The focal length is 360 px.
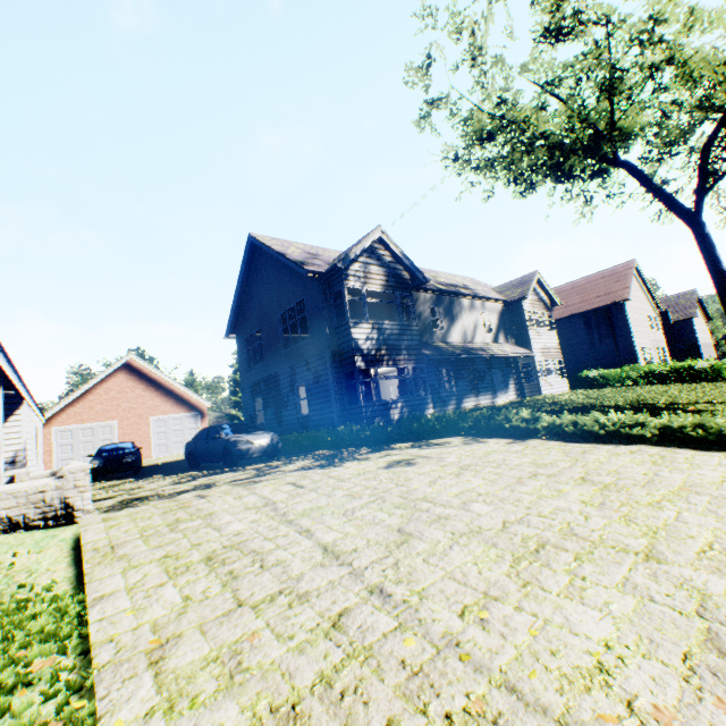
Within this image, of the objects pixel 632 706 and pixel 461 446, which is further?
pixel 461 446

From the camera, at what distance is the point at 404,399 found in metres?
15.9

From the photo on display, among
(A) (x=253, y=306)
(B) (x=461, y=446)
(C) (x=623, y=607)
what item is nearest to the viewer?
(C) (x=623, y=607)

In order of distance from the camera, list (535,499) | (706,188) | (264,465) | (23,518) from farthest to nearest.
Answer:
(706,188) → (264,465) → (23,518) → (535,499)

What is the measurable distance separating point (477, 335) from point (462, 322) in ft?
4.88

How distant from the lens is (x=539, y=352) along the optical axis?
24.7m

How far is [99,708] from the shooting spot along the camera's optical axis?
2.28 m

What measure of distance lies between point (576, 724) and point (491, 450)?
24.2 ft

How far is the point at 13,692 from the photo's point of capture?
264 cm

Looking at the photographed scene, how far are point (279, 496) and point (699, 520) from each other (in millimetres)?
5959

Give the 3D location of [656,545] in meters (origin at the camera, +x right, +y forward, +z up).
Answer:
(2.98, 3.69, -1.85)

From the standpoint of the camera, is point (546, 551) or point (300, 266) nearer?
point (546, 551)

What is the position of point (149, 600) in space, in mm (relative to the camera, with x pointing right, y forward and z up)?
(-2050, 3480, -2279)

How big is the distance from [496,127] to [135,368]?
2811 cm

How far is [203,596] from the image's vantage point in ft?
11.4

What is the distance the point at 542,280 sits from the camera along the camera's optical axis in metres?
26.2

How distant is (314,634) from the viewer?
2787 millimetres

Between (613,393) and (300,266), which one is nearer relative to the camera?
(300,266)

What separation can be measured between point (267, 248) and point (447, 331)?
1074cm

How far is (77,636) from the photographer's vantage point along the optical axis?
10.4ft

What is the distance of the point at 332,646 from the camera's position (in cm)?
265

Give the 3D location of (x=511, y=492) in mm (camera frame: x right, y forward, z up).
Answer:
(2324, 5699, -2039)

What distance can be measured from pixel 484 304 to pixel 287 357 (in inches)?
535
